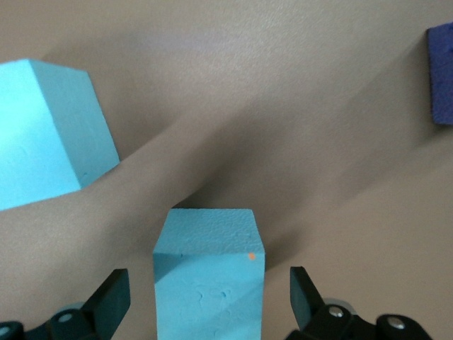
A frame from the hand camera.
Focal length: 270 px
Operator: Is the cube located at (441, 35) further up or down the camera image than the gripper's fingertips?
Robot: up
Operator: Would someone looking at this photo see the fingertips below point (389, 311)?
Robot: no
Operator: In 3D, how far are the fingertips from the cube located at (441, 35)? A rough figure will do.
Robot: about 20 centimeters
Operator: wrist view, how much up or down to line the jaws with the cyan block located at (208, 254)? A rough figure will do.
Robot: up 2 centimeters
